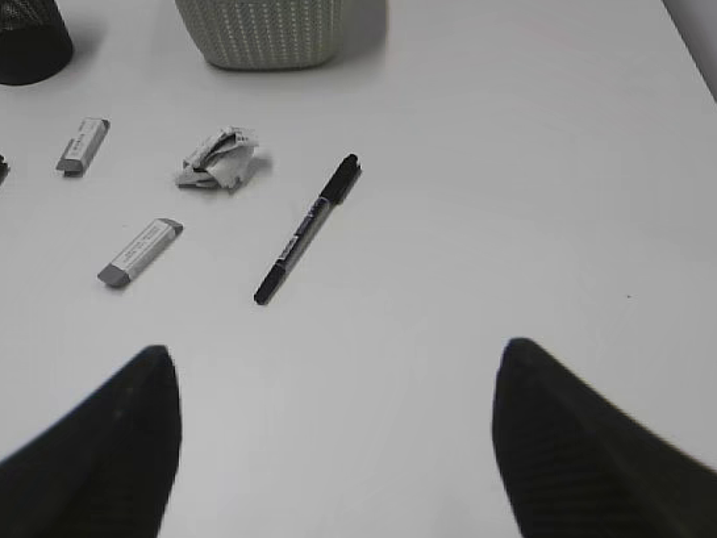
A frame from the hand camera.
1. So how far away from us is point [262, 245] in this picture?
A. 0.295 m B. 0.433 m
B. 0.433 m
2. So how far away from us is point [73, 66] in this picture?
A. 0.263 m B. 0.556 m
B. 0.556 m
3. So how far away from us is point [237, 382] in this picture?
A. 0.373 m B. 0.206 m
A. 0.373 m
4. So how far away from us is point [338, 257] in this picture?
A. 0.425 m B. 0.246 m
A. 0.425 m
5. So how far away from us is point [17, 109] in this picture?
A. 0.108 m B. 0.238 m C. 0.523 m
C. 0.523 m
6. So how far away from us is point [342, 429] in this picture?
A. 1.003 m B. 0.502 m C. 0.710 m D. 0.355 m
D. 0.355 m
